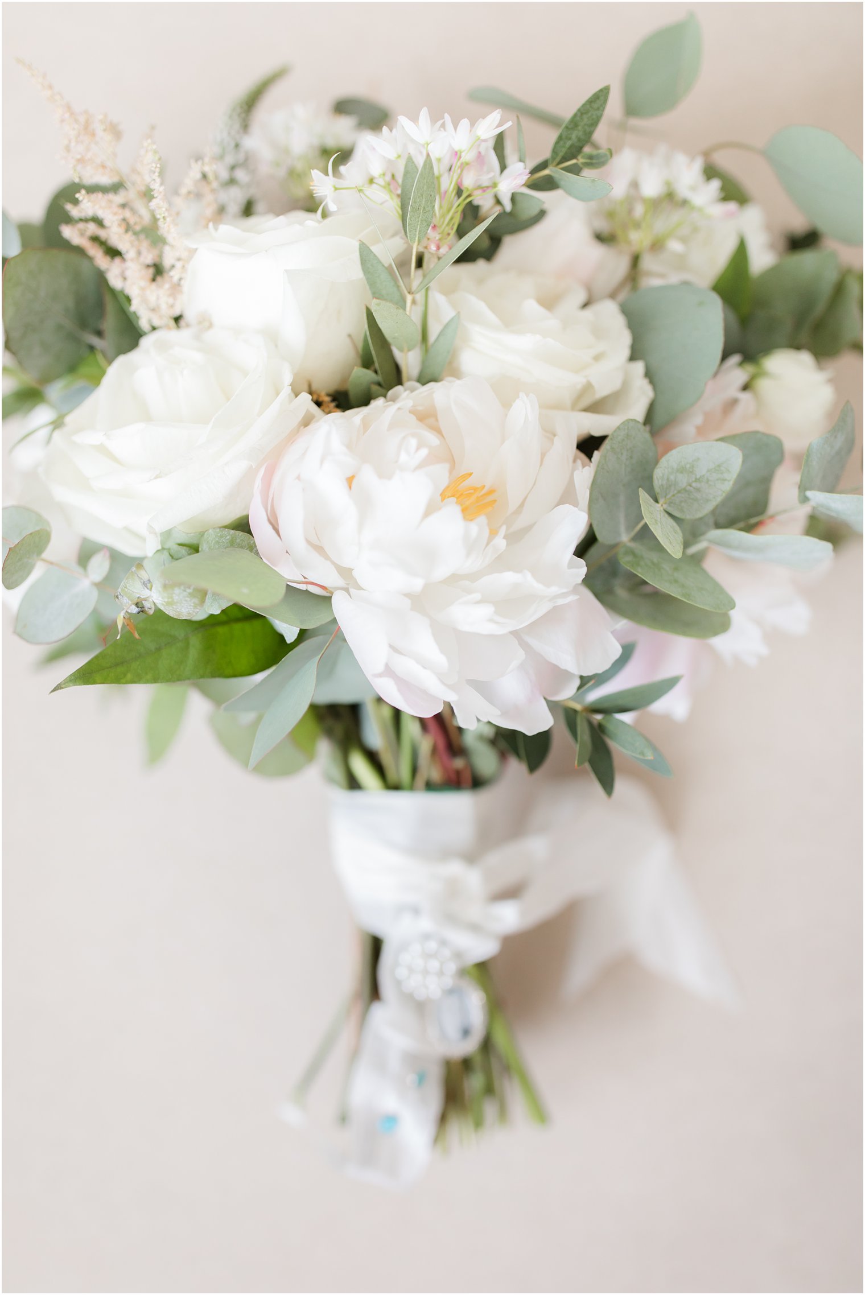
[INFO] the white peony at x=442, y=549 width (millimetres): 129
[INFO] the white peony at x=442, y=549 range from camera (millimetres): 362
